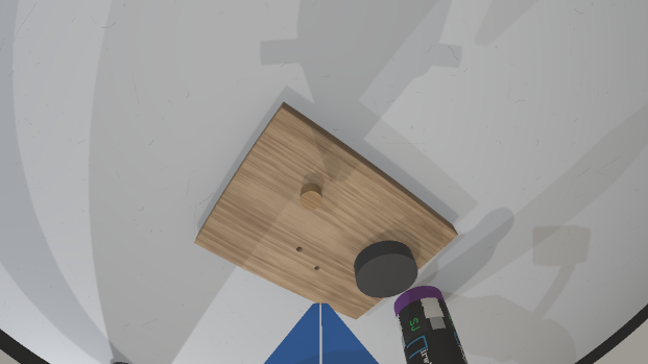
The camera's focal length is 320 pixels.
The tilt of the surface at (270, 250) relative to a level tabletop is 0 deg.
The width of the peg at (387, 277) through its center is 47 millimeters.
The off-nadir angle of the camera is 29 deg.
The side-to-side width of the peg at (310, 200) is 13 millimeters.
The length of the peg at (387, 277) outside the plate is 15 millimeters.
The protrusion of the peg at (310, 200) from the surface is 10 millimeters.
